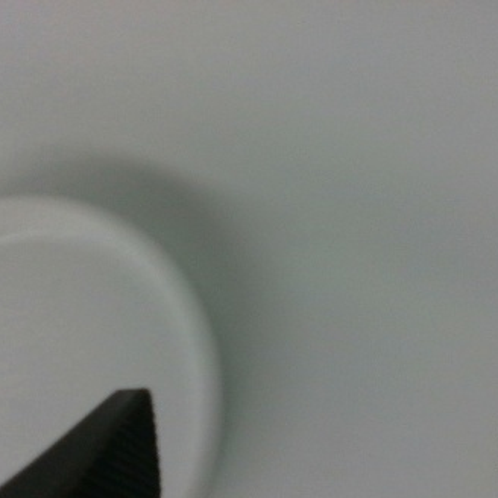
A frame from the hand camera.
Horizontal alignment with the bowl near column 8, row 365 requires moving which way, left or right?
Left, as far as I can tell.
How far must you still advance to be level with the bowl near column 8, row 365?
Around 18.0 cm to go.
